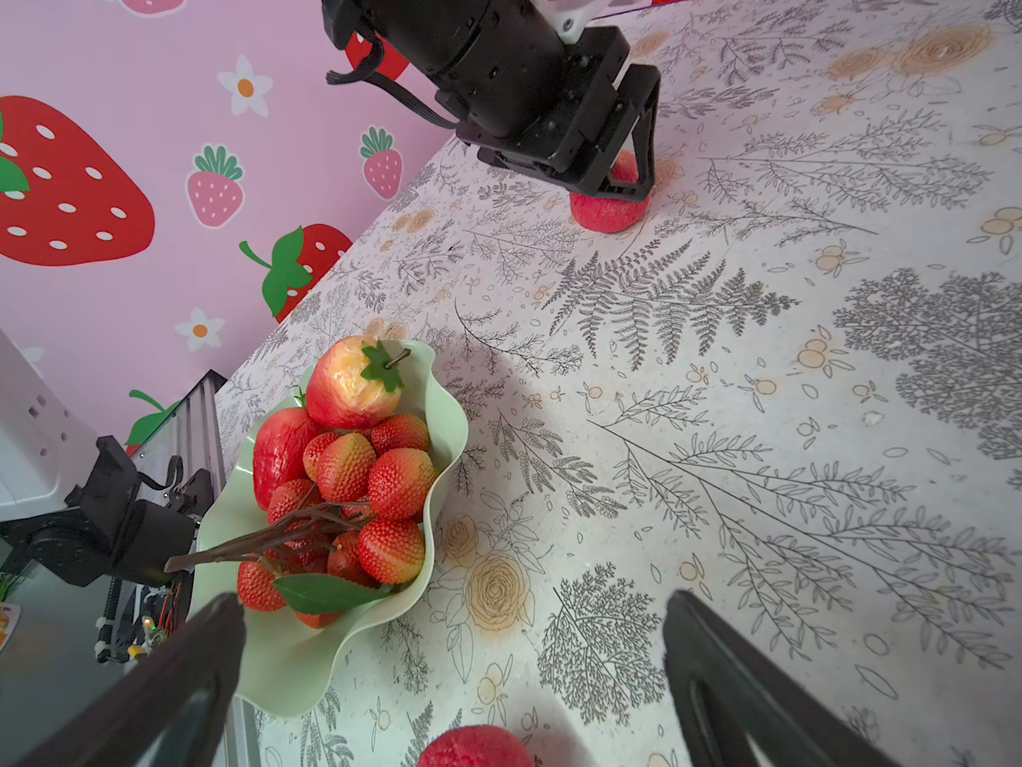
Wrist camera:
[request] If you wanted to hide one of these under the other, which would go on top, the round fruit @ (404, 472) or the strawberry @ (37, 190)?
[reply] the strawberry
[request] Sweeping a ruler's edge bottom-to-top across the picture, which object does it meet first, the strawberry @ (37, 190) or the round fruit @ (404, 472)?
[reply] the round fruit
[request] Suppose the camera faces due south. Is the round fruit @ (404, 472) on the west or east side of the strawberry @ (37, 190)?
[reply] west
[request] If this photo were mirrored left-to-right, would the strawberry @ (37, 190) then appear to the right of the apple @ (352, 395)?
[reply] yes
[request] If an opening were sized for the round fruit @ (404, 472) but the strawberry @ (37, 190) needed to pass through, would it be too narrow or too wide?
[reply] too narrow
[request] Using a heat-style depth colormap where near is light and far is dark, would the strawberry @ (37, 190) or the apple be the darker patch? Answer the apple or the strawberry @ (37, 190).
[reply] the strawberry
